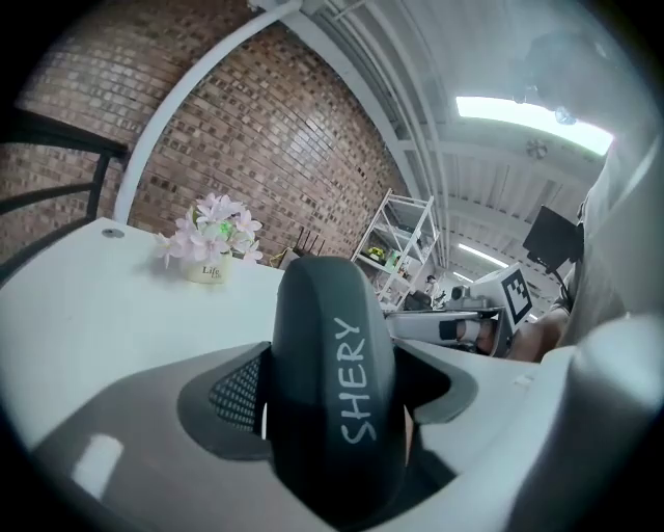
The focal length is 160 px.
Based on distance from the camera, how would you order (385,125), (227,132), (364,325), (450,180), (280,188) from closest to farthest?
(364,325) → (227,132) → (280,188) → (385,125) → (450,180)

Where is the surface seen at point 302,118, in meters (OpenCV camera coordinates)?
(-0.203, -1.086, 0.931)

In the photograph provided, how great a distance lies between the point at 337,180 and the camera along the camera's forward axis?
4.533 feet

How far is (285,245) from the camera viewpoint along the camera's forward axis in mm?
1353

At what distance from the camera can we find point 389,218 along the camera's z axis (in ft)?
6.863

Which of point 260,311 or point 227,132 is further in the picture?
point 227,132

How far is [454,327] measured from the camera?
0.125m

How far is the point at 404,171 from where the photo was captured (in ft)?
6.133

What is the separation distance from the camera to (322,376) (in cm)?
6.2

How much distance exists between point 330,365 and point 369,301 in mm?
40

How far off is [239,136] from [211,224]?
978 mm

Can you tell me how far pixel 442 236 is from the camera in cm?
309.2

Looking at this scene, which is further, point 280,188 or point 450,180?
point 450,180

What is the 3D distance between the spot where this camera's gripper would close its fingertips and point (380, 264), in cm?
180.3

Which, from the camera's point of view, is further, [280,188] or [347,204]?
[347,204]

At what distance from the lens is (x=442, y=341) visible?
12.8 cm

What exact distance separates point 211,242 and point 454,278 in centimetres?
503.3

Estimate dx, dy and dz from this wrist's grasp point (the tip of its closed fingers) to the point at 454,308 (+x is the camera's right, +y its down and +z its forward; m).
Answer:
(0.162, 0.009, 0.065)

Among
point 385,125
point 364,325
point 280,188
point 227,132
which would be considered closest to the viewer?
point 364,325

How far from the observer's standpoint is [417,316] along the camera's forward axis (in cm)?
14.3

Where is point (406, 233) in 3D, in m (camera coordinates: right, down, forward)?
(0.855, -0.325, 1.627)

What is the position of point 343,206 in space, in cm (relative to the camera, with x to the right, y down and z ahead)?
(15.1, -58.2, 156.7)

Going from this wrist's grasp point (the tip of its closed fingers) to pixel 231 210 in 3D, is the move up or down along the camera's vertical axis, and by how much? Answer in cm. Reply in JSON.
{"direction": "up", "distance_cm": 15.6}

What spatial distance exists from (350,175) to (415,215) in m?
0.997

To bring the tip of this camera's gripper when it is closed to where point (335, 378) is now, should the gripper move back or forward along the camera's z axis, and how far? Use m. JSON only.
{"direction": "back", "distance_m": 0.049}

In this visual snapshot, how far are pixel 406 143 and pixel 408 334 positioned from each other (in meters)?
2.283

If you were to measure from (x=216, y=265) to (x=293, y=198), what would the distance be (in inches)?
41.07
